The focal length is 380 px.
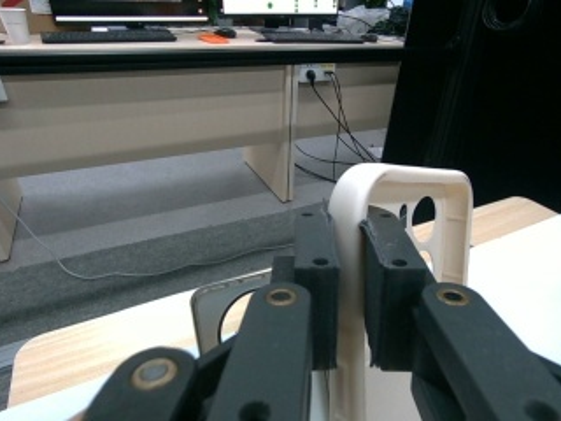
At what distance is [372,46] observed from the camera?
127.0cm

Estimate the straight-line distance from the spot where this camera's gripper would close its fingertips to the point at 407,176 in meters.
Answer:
0.035

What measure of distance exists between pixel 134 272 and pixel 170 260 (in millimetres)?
138

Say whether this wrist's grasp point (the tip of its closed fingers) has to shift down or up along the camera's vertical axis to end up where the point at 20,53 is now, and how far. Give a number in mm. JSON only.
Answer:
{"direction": "up", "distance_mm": 358}

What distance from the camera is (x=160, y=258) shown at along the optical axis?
1536 mm

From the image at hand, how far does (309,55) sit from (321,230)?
1.143 m

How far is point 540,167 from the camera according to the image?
45.83 inches

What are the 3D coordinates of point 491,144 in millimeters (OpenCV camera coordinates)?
(764, -238, 1314)

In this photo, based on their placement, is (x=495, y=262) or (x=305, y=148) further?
(x=305, y=148)

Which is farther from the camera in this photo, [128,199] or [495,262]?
[128,199]

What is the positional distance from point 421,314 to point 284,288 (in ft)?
0.086

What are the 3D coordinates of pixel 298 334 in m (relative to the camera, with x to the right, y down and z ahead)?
(0.003, 0.020, 0.061)

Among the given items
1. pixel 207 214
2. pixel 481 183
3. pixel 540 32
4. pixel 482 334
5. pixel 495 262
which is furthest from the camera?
pixel 207 214

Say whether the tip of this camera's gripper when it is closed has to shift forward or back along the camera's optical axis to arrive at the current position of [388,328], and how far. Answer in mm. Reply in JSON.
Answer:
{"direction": "back", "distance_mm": 34}

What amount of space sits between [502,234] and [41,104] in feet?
4.672

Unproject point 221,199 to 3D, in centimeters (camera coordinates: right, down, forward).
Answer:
(-29.1, -5.7, 194.6)

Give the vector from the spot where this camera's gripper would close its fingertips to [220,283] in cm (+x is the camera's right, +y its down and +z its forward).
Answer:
(-5.5, 3.7, 12.3)

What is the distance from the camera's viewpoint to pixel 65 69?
0.923 metres

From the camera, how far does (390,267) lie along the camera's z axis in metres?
0.076

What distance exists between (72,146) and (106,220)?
0.434 metres

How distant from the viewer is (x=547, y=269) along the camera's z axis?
0.471m

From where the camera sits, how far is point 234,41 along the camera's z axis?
148.9 cm

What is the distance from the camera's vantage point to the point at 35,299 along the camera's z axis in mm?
1338

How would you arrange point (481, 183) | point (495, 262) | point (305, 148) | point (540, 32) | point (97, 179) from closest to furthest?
point (495, 262) → point (540, 32) → point (481, 183) → point (97, 179) → point (305, 148)

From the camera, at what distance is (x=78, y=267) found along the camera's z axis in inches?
58.29

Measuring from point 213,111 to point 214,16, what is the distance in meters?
0.535

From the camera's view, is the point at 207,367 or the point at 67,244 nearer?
the point at 207,367
